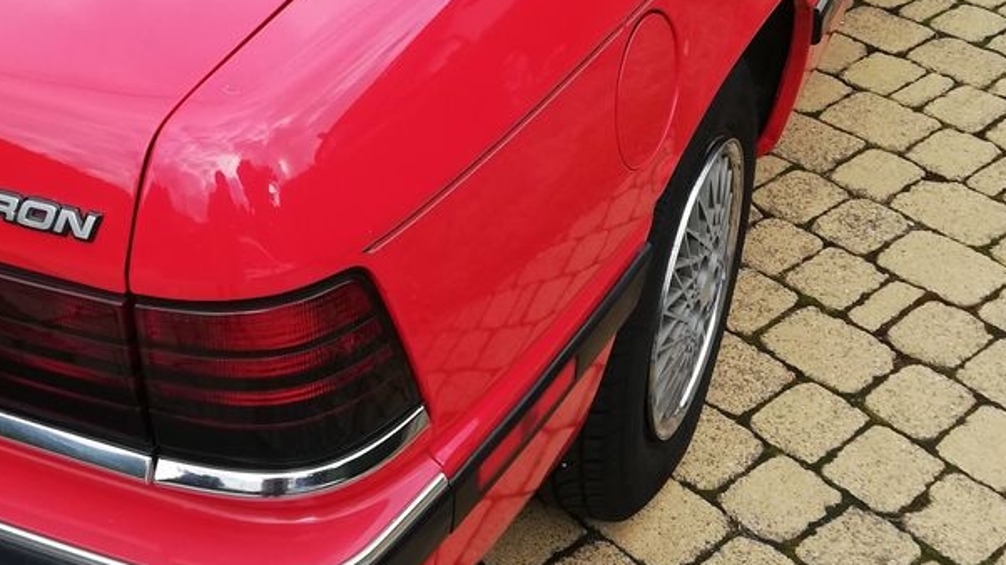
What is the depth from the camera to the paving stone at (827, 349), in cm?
307.0
